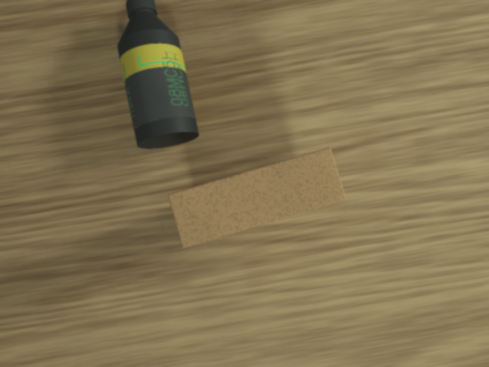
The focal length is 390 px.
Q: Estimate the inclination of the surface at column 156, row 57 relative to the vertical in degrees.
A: 73°
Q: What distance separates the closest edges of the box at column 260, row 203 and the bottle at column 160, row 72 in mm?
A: 62mm
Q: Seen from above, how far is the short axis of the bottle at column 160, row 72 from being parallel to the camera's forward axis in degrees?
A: 78°
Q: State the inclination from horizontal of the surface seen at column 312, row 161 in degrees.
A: 0°
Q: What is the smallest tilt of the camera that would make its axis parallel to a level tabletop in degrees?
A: 86°
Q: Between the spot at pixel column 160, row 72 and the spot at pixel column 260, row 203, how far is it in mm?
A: 186mm
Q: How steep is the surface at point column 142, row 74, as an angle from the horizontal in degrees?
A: 12°
